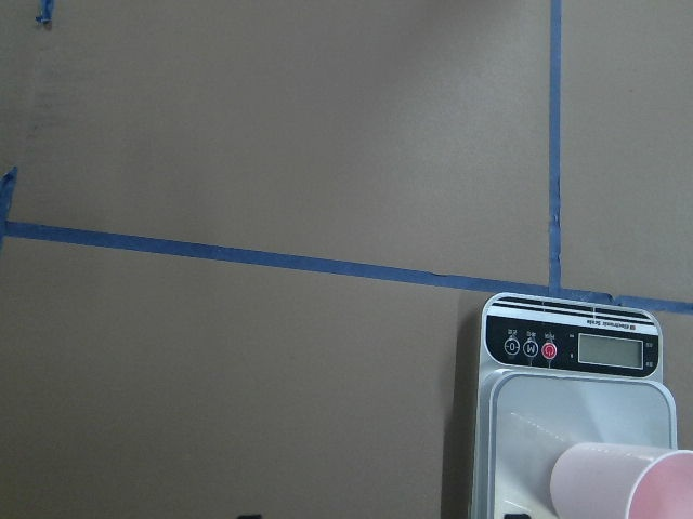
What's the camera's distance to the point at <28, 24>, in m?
0.355 m
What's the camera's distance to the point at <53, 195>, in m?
0.342 m
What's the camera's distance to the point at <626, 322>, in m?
0.381 m
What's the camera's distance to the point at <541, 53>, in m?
0.427 m
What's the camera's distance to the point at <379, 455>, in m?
0.354 m
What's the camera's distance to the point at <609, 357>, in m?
0.374 m
